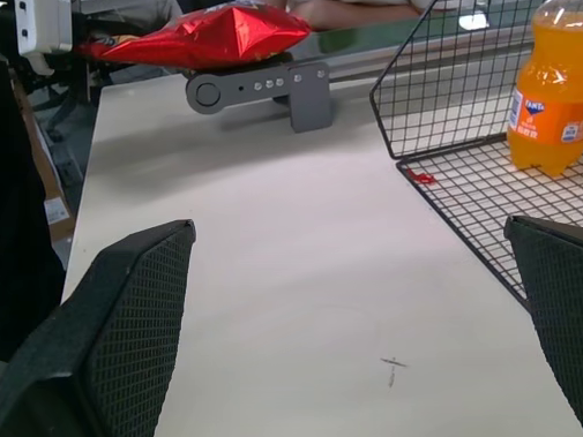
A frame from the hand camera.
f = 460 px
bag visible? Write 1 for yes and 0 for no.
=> 1
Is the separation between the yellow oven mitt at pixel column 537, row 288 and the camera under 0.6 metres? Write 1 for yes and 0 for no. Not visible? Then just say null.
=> null
